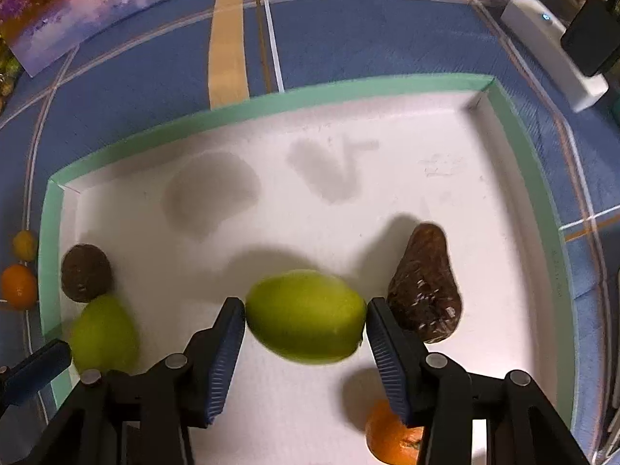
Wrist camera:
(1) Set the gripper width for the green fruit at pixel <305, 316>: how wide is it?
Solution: roughly 0.046 m
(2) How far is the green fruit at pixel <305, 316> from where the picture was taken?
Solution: roughly 0.101 m
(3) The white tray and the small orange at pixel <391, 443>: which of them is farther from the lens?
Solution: the white tray
